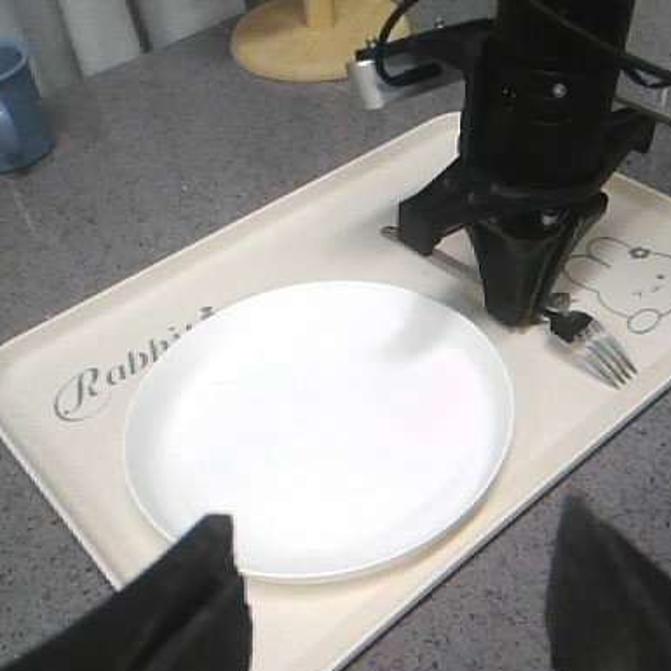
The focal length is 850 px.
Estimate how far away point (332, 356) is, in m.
0.446
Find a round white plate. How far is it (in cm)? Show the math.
Position in the image: (328, 413)
Edge pixels: (132, 493), (504, 369)
Size in the image = √((504 - 132)² + (493 - 369)²) = 392 px
True size ≈ 18.0 cm
Depth = focal length · true size / size in the image = 850 · 18.0 / 392 = 39.0 cm
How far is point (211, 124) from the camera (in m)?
0.638
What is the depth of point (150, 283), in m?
0.500
